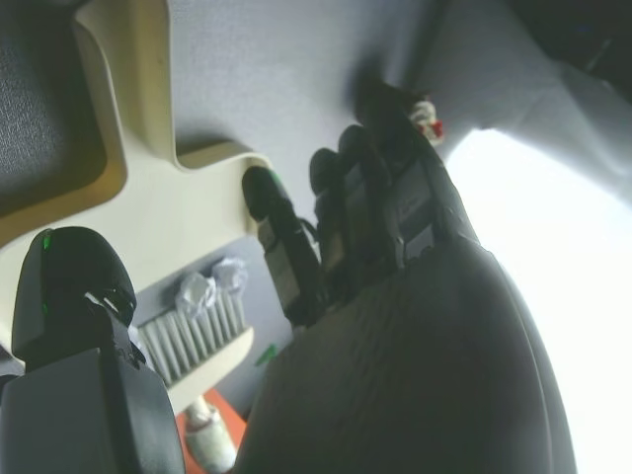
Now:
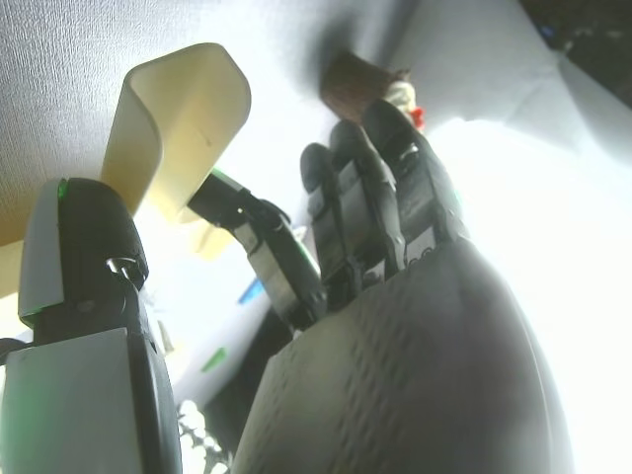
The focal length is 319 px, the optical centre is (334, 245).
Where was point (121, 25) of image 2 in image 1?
[228, 79]
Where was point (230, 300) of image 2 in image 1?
hidden
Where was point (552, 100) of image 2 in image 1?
[556, 107]
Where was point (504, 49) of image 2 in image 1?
[511, 68]
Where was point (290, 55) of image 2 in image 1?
[334, 88]
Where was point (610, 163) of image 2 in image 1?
[613, 158]
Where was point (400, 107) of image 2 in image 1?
[421, 121]
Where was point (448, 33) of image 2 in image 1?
[463, 58]
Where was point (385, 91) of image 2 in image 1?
[410, 110]
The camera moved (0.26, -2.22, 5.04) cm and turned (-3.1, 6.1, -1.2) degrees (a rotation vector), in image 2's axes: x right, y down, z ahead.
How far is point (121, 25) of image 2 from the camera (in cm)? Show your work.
Same point in image 1: (228, 79)
Lens distortion: small
Corrected for the turn = (228, 79) rotated by (3.1, -6.1, 1.2) degrees = (189, 46)
Parallax in x = 189 - 121 = 68 px
Pixels from centre = 189 - 334 = -145 px
Depth = (focal length × move right - pixels from centre × move ahead) / parallax = (319 × 0.26 - (-145) × 5.04) / 68 = (82.94 - (-730.8)) / 68 = 813.74 / 68 = 12.0 cm
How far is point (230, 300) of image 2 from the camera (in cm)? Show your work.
Same point in image 1: hidden, so can't triangulate
Estimated depth ≈ 39.7 cm
